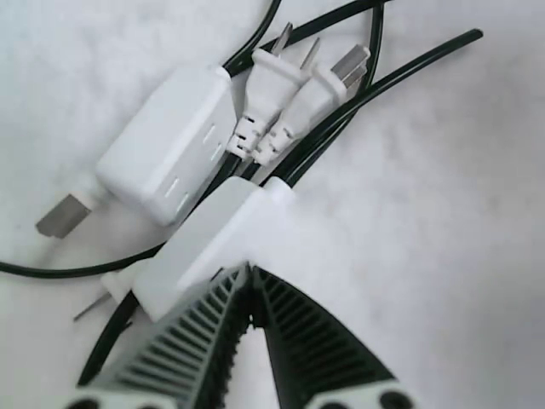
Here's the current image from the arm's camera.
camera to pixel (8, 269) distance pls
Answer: 13.8 centimetres
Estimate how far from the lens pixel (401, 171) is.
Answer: 14.0 centimetres
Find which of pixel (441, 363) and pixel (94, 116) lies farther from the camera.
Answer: Pixel (94, 116)
